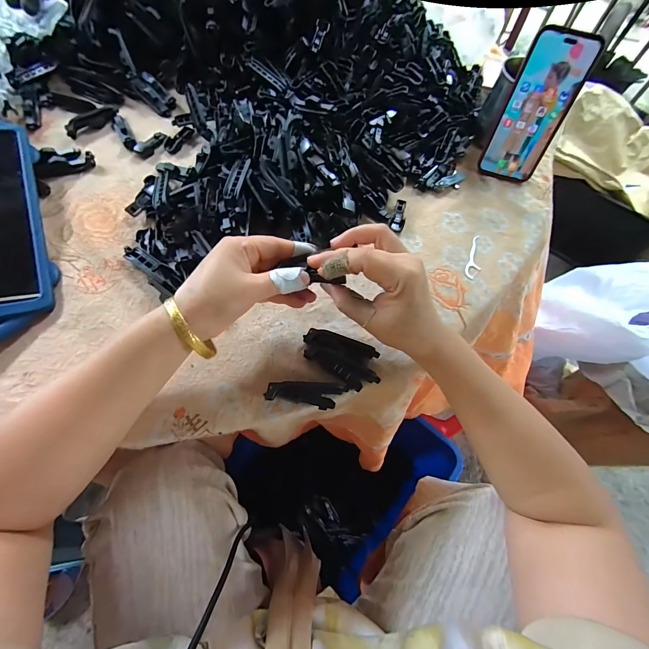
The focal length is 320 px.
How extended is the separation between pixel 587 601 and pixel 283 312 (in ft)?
1.055

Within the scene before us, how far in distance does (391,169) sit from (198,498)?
44.3cm

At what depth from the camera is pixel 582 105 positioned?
1355 millimetres

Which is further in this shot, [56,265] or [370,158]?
[370,158]

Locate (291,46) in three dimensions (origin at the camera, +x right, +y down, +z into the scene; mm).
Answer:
(-48, -398, 457)

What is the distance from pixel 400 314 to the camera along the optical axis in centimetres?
24.7

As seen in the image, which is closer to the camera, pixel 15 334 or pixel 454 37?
pixel 15 334

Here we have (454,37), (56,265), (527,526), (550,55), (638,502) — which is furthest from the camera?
(638,502)

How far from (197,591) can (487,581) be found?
0.266m

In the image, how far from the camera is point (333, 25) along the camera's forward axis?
0.455m

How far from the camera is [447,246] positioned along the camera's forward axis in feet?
1.313

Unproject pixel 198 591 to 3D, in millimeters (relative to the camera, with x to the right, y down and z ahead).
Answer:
(-117, 248, 297)

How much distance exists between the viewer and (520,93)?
1.342 ft

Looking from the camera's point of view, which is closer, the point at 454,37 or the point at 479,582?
the point at 479,582

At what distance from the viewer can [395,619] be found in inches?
13.30

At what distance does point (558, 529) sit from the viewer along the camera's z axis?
255mm

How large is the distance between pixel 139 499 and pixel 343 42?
2.053ft

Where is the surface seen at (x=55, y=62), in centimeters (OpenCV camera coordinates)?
(-39.5, -38.5, 46.8)

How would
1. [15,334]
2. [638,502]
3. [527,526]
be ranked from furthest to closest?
[638,502] → [15,334] → [527,526]

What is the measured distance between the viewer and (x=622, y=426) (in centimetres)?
76.1

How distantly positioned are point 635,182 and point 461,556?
6.092ft

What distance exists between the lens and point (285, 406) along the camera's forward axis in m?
0.297

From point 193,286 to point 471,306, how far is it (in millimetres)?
291
